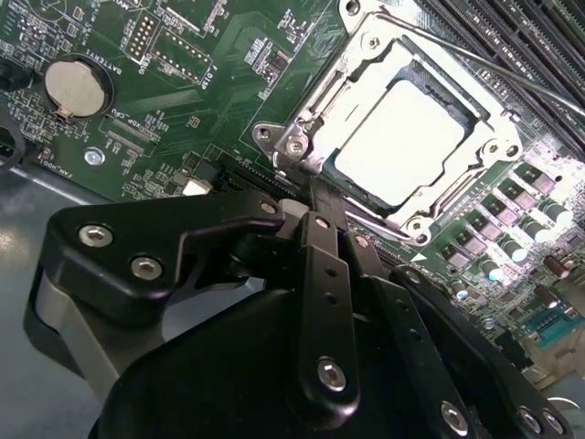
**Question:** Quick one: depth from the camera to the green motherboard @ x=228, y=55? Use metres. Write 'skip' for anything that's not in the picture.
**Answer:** 0.133 m

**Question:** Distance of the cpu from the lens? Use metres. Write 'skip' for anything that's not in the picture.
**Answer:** 0.147 m

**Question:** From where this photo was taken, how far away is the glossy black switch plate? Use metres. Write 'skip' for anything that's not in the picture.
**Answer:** skip

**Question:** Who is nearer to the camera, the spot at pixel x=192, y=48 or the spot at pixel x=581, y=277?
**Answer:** the spot at pixel x=192, y=48

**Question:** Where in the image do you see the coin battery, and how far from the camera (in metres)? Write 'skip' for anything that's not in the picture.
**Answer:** x=73, y=87, 0.129 m

